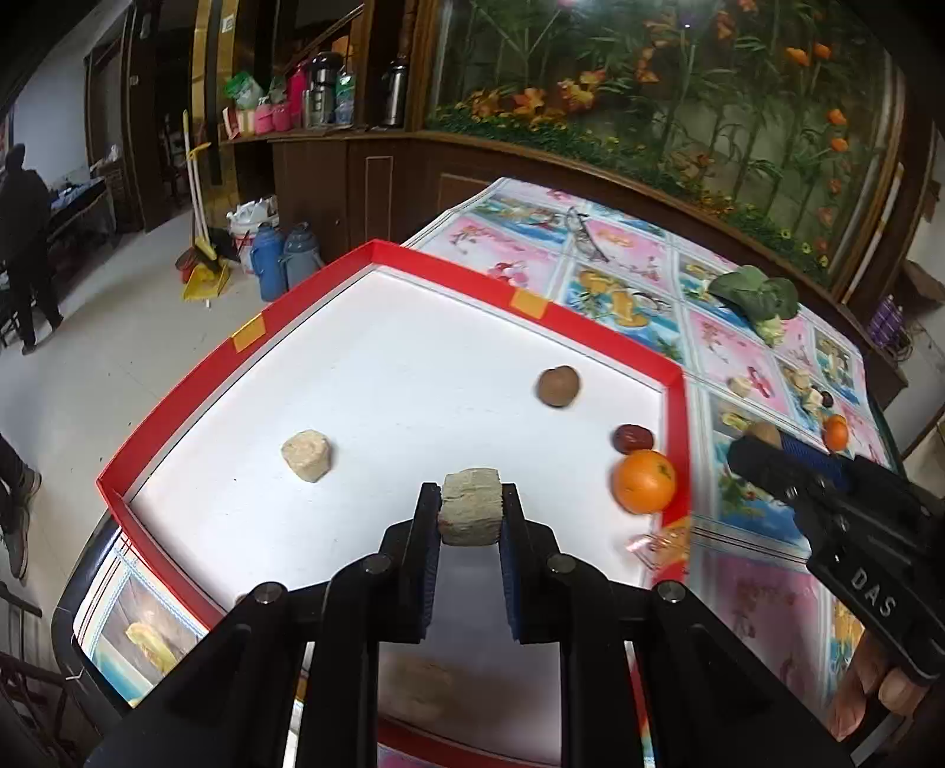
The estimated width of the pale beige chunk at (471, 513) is 1.7 cm.
